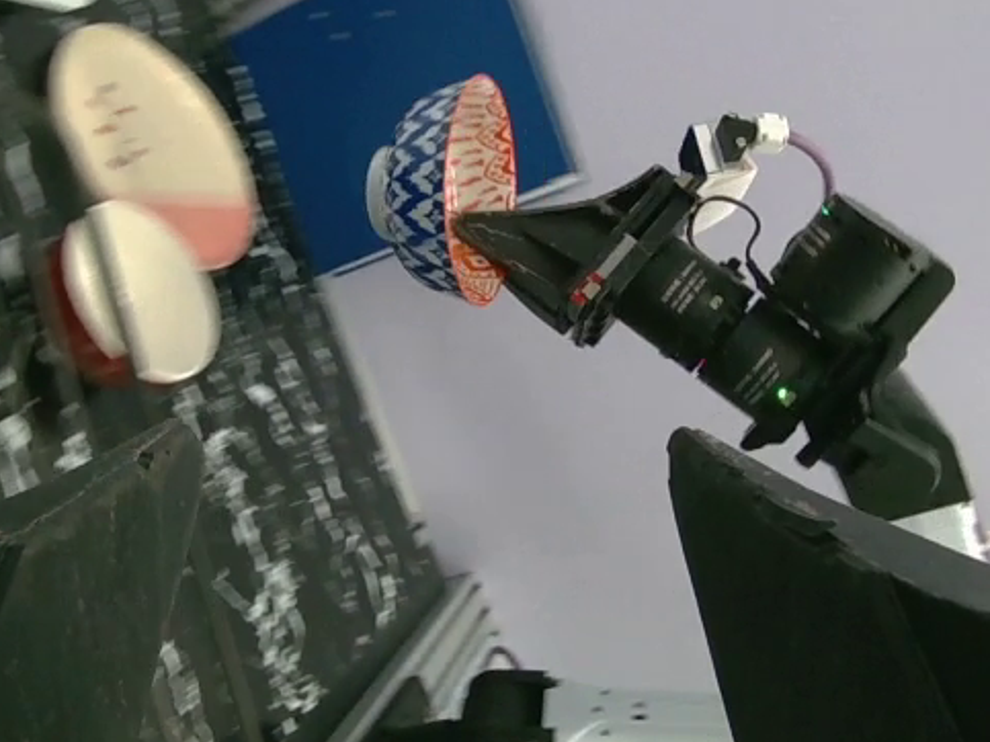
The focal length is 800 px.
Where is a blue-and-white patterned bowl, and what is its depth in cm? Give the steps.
Position in the image: (447, 167)
Edge pixels: (441, 91), (441, 290)
Apparent size = 290 − 91 = 199 px
Real size ≈ 10.3 cm
Distance = focal length × real size ÷ apparent size = 800 × 10.3 ÷ 199 = 41.4 cm
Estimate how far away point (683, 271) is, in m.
0.421
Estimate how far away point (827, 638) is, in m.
0.087
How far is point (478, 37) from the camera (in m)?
0.782
